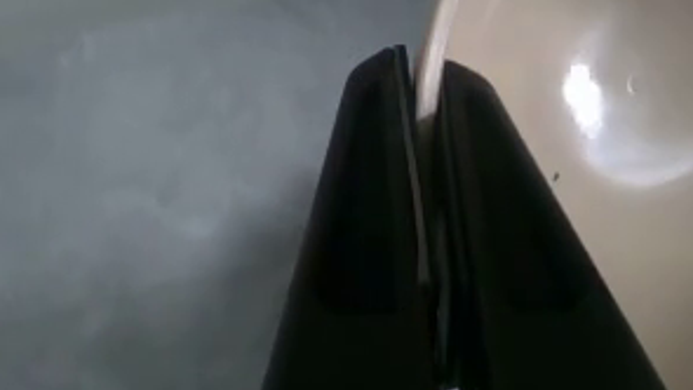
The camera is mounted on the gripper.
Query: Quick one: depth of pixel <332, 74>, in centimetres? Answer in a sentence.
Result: The range from the camera to pixel <332, 74> is 66.6 cm.
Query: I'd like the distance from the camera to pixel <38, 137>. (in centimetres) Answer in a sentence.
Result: Measured from the camera, pixel <38, 137> is 65.0 cm away.
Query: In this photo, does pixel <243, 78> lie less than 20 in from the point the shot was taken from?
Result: No
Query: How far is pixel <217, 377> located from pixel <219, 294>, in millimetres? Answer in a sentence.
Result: Measured point to point, pixel <217, 377> and pixel <219, 294> are 74 mm apart.
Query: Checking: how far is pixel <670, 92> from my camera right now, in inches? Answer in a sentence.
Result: The distance from the camera to pixel <670, 92> is 6.8 in.
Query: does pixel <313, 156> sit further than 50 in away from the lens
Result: No
